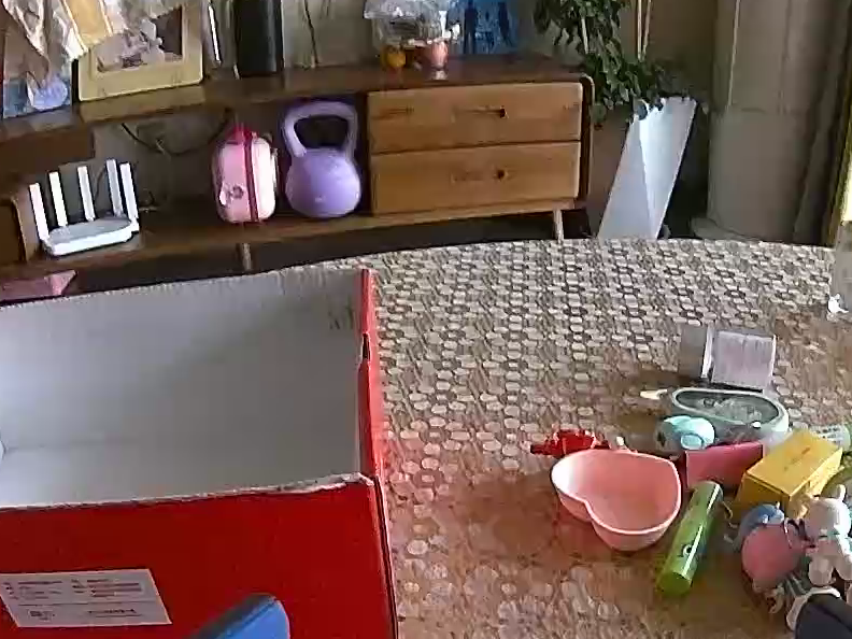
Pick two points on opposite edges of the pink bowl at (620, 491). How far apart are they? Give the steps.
Actual size ≈ 7.0 cm
Edges: (554, 487), (678, 511)
Size in the image = √((678 - 554)² + (511 - 487)²) = 126 px
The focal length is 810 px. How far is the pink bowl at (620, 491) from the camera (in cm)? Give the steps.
Distance = focal length × actual size / size in the image = 810 × 7.0 / 126 = 45.0 cm
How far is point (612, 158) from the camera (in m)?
1.899
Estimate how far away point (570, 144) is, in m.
1.832
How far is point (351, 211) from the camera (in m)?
1.782
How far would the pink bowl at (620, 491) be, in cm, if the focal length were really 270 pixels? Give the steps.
Distance = focal length × actual size / size in the image = 270 × 7.0 / 126 = 15.0 cm
